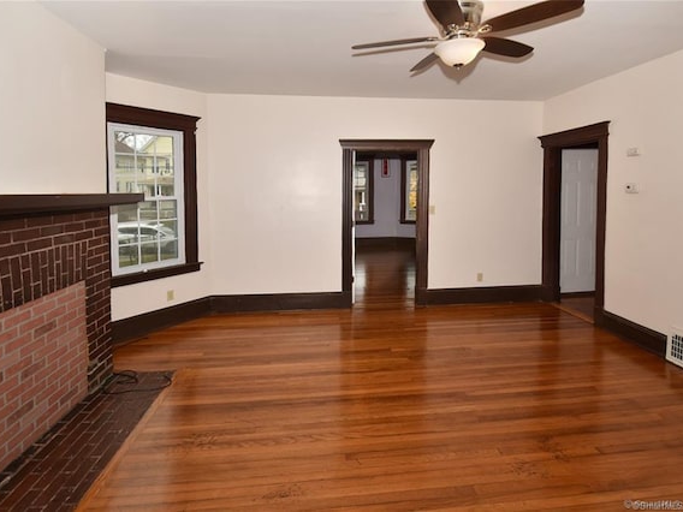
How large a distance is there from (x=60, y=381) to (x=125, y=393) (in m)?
0.52

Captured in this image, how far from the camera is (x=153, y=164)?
200 inches

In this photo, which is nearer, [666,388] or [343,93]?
[666,388]

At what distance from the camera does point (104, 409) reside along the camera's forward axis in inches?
126

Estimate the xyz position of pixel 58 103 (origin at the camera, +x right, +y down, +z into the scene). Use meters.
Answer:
(-1.83, -0.98, 3.15)

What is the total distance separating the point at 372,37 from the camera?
3602mm

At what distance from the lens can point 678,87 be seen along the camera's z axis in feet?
12.9

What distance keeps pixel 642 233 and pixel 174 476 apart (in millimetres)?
4347

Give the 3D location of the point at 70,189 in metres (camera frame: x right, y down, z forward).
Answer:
(-1.85, -0.46, 3.33)

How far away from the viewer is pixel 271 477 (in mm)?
2483

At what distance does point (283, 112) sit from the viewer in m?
5.70

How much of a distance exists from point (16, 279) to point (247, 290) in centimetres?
335

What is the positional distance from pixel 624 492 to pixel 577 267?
4581mm

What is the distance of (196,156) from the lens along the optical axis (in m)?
5.47

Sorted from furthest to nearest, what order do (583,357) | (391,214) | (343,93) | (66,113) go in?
(391,214), (343,93), (583,357), (66,113)

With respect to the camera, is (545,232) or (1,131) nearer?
(1,131)

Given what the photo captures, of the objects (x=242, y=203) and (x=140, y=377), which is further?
(x=242, y=203)

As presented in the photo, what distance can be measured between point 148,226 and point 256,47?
2.27 meters

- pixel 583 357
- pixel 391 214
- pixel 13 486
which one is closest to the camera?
pixel 13 486

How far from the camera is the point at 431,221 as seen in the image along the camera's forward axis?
607 cm

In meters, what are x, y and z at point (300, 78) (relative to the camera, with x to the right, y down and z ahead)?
(-0.42, -1.78, 4.86)

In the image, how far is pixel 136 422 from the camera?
3.04 metres

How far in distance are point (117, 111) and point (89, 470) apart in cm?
332
